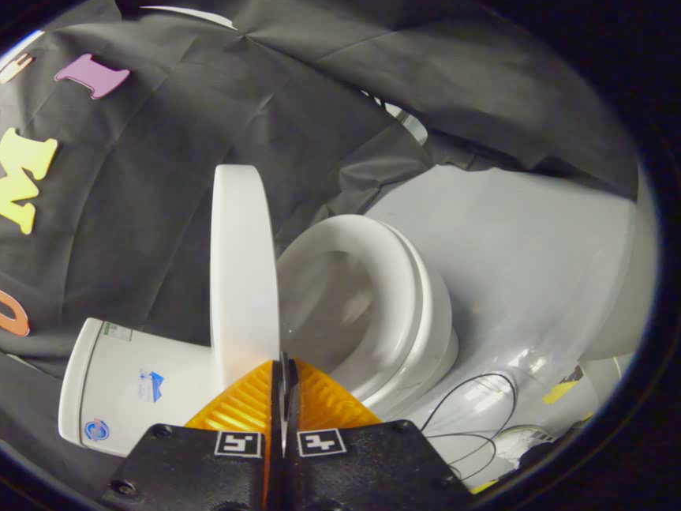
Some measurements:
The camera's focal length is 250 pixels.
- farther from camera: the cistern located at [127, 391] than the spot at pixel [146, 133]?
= no
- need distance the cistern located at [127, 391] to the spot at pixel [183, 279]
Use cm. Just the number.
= 70.4
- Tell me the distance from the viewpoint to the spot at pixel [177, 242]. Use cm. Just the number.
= 82.0
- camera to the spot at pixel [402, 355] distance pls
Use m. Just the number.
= 0.230
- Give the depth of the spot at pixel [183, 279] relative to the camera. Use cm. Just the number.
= 89.3
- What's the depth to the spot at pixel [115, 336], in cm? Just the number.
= 35.7
